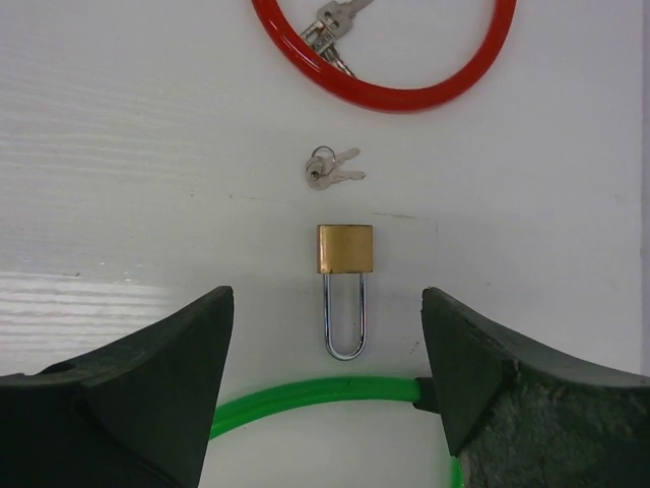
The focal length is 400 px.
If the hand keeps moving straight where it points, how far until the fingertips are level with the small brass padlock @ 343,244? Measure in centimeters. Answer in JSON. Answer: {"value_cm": 5.6}
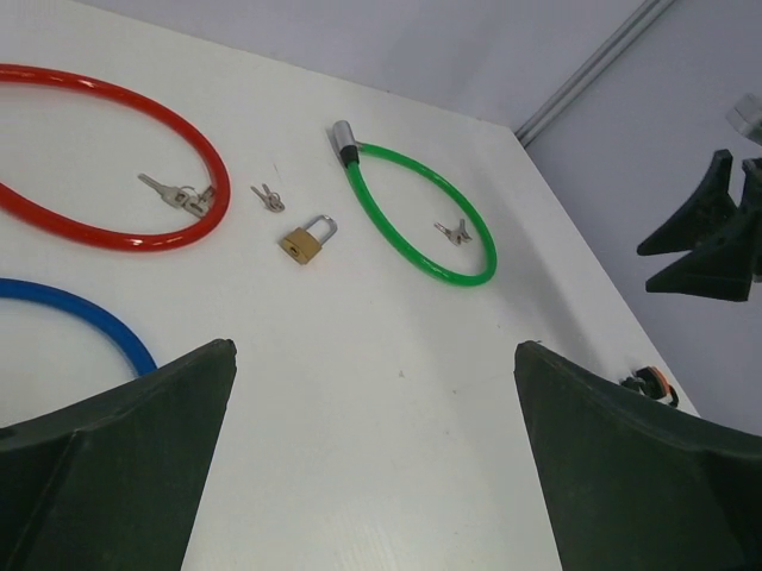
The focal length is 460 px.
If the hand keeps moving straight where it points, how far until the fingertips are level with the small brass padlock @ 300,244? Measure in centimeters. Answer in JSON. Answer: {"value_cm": 22.1}
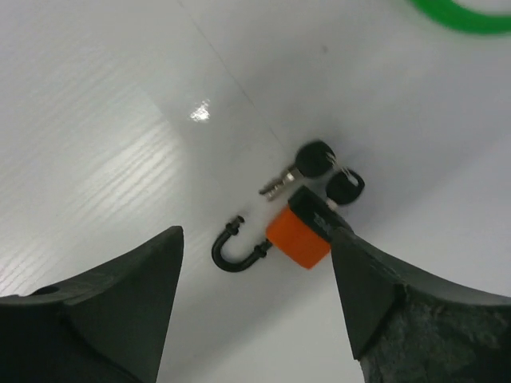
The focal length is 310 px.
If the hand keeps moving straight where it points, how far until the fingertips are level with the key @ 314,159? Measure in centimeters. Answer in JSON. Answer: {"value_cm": 6.4}
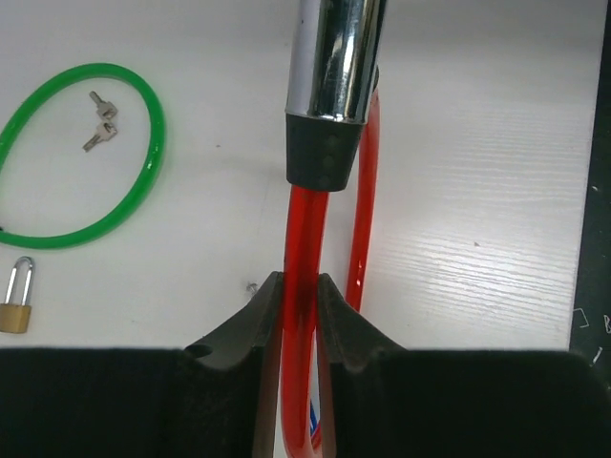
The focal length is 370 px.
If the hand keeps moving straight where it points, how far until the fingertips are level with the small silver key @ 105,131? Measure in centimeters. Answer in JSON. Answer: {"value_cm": 22.9}
